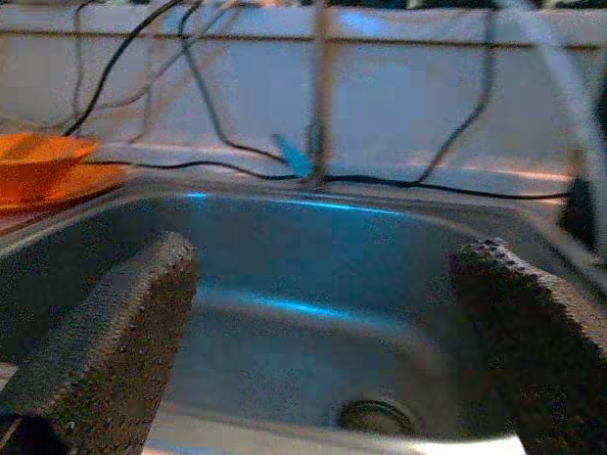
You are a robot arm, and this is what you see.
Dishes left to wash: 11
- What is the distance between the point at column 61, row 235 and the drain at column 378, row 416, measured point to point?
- 389 mm.
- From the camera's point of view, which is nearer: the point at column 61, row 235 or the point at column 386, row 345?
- The point at column 61, row 235.
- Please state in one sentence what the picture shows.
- The picture shows an empty metal sink viewed between two dark, textured gripper fingers, with several cables running along the wall behind it.
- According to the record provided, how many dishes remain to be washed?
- The record states that 11 dishes remain to be washed.
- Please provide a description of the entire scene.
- A metal sink with a round drain occupies the middle of the view, and a dark, textured gripper finger extends into the frame on each side. Orange dish-like items rest to the left of the sink. Behind it, several cables run along and hang in front of a pale wall.
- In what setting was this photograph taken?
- The photograph was taken at a metal sink set against a pale wall.
